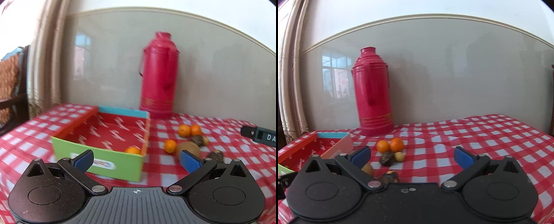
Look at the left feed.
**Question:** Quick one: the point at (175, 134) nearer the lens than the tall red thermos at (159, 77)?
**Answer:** yes

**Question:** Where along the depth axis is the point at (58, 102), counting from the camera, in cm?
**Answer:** 58.7 cm

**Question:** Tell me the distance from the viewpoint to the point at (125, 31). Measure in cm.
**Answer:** 52.8 cm

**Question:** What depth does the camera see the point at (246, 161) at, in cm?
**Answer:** 22.3 cm

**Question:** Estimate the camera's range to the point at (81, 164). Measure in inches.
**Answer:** 3.8 in

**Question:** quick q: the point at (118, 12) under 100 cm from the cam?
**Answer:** yes

